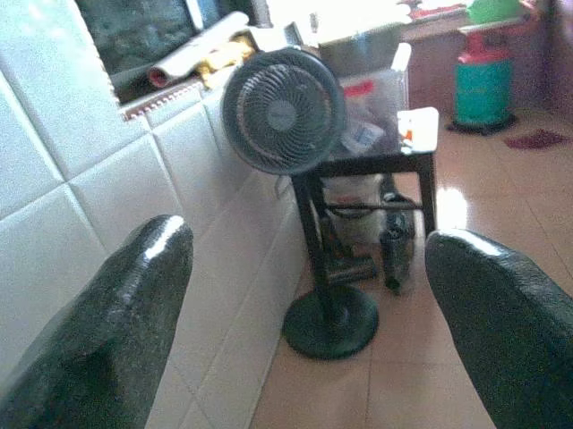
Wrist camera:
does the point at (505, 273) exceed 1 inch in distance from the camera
yes
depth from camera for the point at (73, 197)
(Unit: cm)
Looks like 46.7 centimeters.
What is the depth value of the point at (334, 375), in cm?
That's 94.9 centimeters.
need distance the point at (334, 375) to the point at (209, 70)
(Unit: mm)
Just about 809 millimeters.
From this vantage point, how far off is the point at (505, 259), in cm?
About 7.6 centimeters.
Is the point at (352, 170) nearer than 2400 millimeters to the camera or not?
yes
